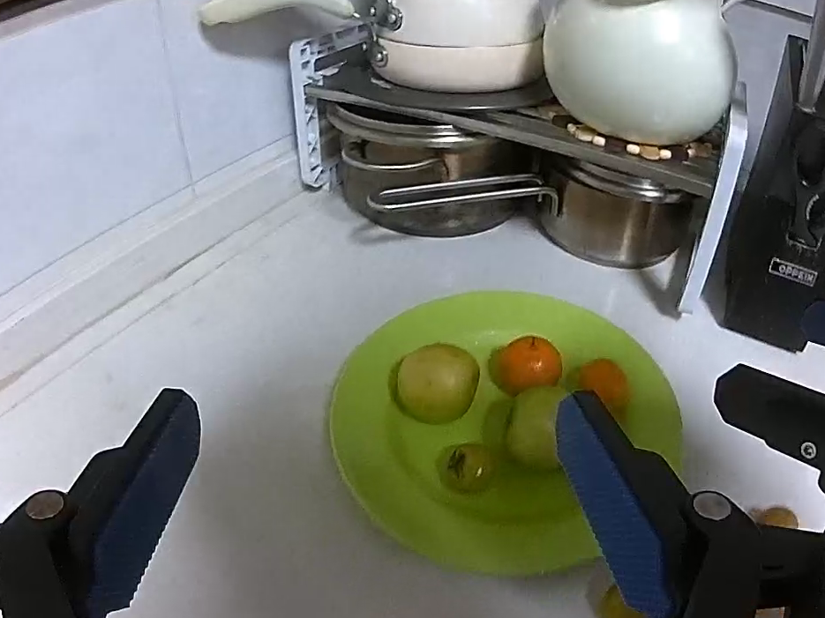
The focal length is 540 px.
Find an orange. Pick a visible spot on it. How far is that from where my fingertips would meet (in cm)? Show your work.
Where the fingertips would meet: at (377, 392), depth: about 13.1 cm
Orange: at (523, 363), depth: about 32.1 cm
Ahead = object depth - fingertip depth = 32.1 - 13.1 = 19.0 cm
Right of the fingertips: about 9.0 cm
Down from the fingertips: about 3.4 cm
Distance = sqrt(ahead^2 + right^2 + down^2) = sqrt(19.0^2 + 9.0^2 + 3.4^2) = 21.3 cm
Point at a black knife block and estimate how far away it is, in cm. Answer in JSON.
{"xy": [778, 276], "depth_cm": 33.2}
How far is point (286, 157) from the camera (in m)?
0.55
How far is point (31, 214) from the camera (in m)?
0.35
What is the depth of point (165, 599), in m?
0.23
